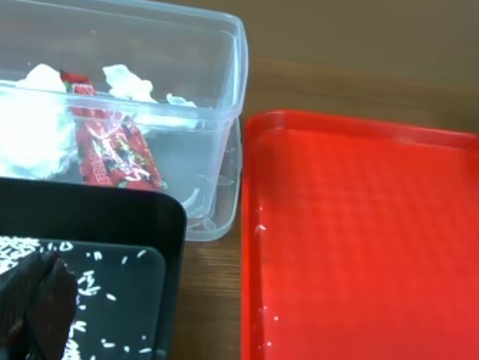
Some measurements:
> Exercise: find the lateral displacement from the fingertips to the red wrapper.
11.3 cm to the left
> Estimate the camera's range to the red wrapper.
29.1 cm
